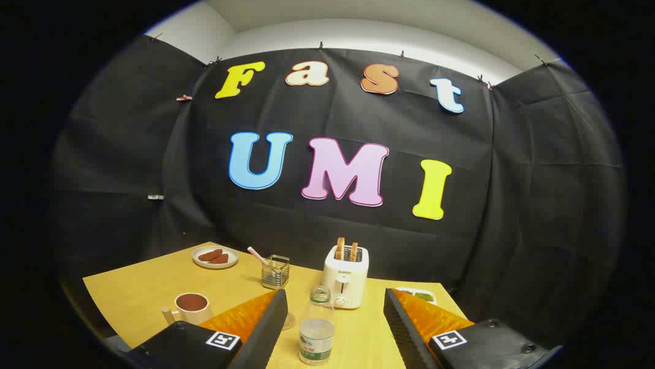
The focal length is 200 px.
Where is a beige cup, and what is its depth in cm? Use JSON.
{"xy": [193, 304], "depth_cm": 30.3}
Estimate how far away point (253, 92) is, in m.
0.859
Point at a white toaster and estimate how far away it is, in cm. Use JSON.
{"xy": [345, 272], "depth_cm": 49.9}
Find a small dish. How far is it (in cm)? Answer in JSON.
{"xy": [203, 249], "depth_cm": 74.1}
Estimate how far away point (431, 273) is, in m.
0.853
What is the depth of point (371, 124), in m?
0.831
